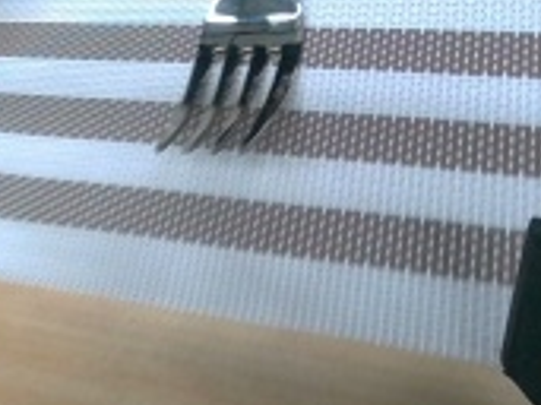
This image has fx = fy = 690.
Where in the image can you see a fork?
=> (245, 52)
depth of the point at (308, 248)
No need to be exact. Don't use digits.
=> Fourteen centimetres.
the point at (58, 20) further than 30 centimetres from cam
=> No.
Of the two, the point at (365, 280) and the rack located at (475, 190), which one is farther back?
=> Not in the image.
